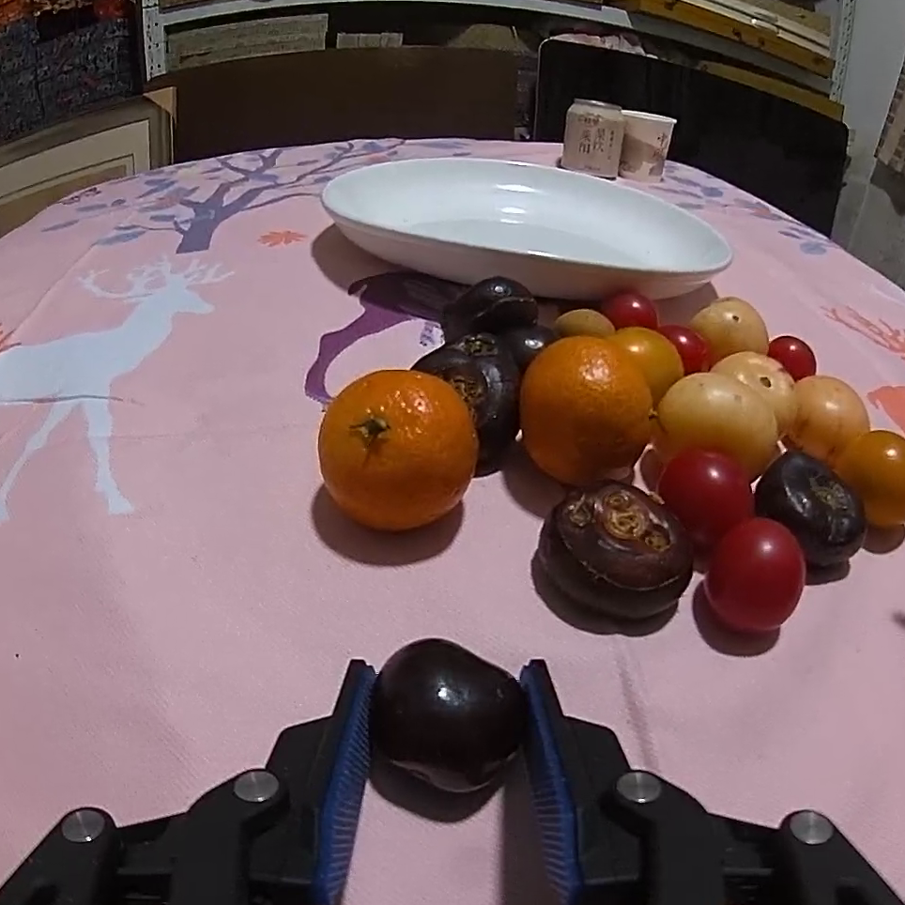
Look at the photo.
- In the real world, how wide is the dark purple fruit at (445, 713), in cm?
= 3.0
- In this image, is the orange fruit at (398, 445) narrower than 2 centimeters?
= No
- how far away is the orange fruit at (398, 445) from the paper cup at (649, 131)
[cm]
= 60.5
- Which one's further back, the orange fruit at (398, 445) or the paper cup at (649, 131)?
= paper cup
